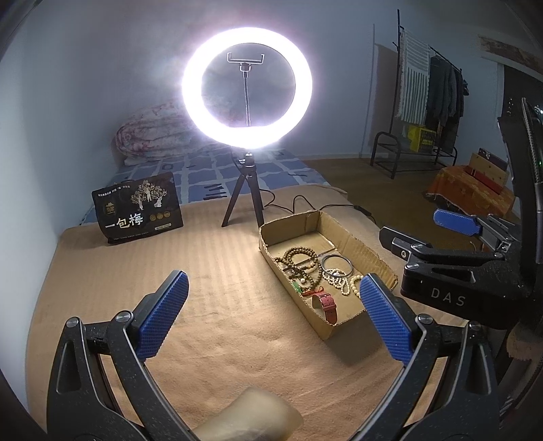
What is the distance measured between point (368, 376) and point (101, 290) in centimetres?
53.8

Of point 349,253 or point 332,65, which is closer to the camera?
point 349,253

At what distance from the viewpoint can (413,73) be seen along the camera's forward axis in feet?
4.16

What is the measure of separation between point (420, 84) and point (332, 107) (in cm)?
97.8

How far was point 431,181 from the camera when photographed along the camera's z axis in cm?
169.3

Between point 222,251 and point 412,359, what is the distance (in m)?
0.45

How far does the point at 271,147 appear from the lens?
1215mm

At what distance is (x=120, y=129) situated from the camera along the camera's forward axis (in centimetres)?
83.1

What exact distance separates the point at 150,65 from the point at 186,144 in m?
0.76

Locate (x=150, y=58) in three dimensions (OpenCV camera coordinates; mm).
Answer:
(-854, -1094, 974)

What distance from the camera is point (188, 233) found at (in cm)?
50.5

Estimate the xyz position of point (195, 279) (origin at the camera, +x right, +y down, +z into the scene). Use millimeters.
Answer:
(-155, 133, 387)

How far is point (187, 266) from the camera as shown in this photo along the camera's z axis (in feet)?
1.36

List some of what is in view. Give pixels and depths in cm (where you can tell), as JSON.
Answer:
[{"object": "cardboard box", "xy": [313, 316], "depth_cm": 28.1}, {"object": "tan blanket", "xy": [119, 271], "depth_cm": 37.4}, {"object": "lit ring light", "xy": [247, 87]}]

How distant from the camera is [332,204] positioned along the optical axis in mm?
640

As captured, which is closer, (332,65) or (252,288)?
(252,288)

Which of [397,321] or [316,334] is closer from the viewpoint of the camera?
[397,321]

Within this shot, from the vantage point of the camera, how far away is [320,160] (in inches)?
77.46
